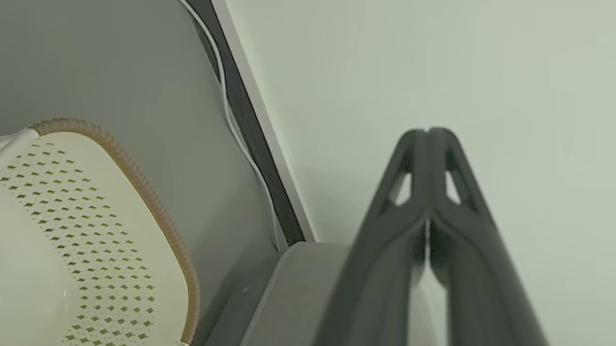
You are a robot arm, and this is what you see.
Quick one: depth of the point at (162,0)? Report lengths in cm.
Maybe 68.7 cm.
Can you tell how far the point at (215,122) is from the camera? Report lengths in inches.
Close to 31.6 in.
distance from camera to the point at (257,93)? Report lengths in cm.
That's 77.9 cm.
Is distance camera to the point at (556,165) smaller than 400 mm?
nope
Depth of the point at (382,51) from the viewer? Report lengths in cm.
About 64.2 cm from the camera.
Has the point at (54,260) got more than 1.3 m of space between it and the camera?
nope
